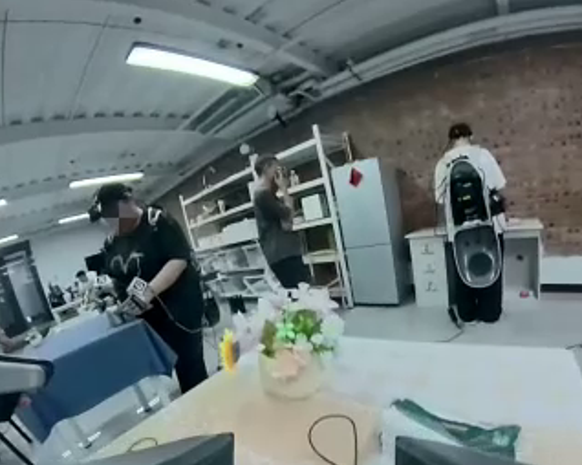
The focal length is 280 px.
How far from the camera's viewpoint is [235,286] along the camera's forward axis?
164.74 inches

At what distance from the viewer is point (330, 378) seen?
459mm

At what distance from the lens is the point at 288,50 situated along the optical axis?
8.638ft

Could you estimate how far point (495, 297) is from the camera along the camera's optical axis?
1.805 metres

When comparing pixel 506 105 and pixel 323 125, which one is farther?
pixel 323 125

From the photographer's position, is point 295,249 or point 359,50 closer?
point 295,249

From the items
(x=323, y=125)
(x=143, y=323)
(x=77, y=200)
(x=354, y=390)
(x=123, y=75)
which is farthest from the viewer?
(x=77, y=200)

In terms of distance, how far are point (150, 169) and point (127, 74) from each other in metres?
3.116

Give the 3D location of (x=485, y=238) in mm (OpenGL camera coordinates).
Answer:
(1374, 16, -1717)

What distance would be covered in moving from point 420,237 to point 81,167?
5.061 meters

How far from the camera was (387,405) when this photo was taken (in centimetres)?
33.9

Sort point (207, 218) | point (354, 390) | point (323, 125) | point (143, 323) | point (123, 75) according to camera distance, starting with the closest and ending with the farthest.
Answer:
point (354, 390), point (143, 323), point (123, 75), point (323, 125), point (207, 218)

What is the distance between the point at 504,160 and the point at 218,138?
4153 mm

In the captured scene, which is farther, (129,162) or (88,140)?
(129,162)

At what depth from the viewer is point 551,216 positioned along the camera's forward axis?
2.069 meters

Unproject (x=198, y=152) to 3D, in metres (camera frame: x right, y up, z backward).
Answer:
(-1.712, 1.521, -5.201)

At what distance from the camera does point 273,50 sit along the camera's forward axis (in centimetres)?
250.4

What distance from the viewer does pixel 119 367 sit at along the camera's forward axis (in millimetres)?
1037

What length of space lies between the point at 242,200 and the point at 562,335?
4.212m

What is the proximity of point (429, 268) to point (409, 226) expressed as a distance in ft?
2.430

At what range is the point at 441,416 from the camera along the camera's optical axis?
28.6 cm

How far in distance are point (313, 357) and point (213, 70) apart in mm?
2595

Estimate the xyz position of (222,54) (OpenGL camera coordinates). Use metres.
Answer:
(-0.681, 1.786, -2.633)
